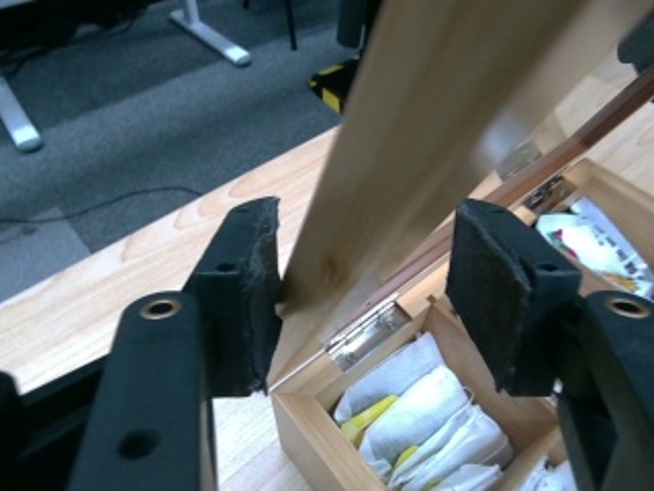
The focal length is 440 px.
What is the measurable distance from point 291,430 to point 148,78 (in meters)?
1.718

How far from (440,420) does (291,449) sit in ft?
0.224

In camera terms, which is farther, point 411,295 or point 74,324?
point 74,324

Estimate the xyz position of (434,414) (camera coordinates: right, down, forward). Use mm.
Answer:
(47, 74, 193)

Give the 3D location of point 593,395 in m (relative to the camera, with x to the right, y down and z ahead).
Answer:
(0.044, 0.025, 0.072)

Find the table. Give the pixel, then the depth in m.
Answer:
(107,277), 0.289 m

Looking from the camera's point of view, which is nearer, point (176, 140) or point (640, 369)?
point (640, 369)

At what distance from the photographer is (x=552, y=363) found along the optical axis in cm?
8.1

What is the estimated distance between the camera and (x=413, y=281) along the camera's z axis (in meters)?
0.200

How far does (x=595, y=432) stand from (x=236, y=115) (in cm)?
153.7

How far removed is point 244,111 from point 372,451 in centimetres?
146.4

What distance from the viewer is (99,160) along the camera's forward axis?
52.72 inches

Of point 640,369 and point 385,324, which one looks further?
point 385,324

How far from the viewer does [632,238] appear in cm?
25.1

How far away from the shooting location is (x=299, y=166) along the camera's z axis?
0.361m

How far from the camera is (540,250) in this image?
83 millimetres

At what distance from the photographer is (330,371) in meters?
0.175

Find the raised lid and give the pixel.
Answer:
[434,131]

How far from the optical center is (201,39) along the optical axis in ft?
5.882

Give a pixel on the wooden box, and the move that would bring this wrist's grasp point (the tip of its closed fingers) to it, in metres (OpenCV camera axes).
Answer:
(311, 424), offset (-0.018, 0.059, 0.049)
